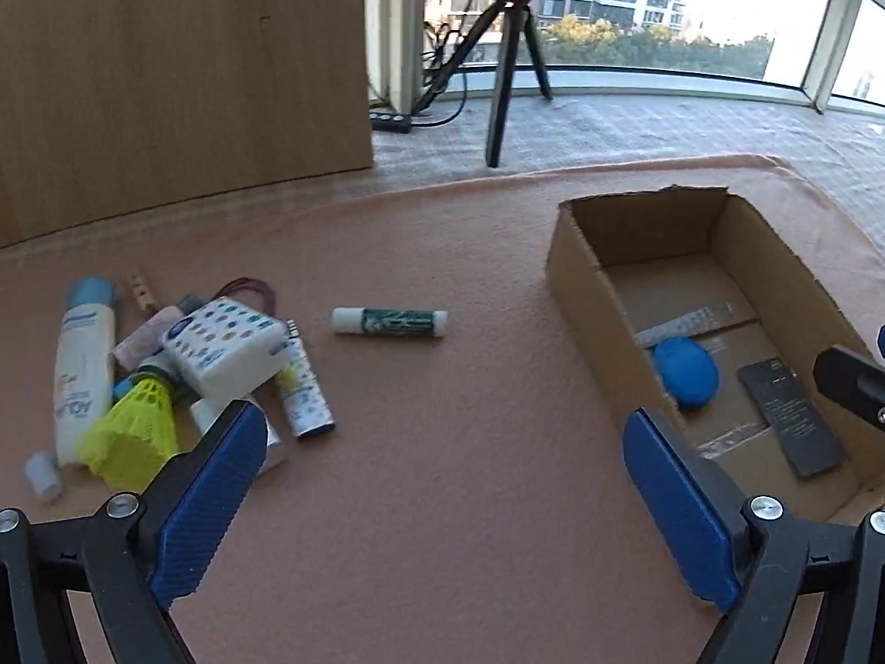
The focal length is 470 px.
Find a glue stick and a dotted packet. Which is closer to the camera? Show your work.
Glue stick: pixel (388, 321), depth ≈ 28.7 cm
Dotted packet: pixel (224, 342), depth ≈ 22.4 cm
Depths: 22.4 < 28.7
Closer: dotted packet
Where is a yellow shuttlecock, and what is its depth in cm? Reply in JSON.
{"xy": [134, 424], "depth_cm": 18.8}
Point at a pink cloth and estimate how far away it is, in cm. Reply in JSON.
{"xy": [443, 553], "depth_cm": 20.1}
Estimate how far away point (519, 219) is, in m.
0.387
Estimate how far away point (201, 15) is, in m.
0.309
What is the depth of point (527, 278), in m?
0.337
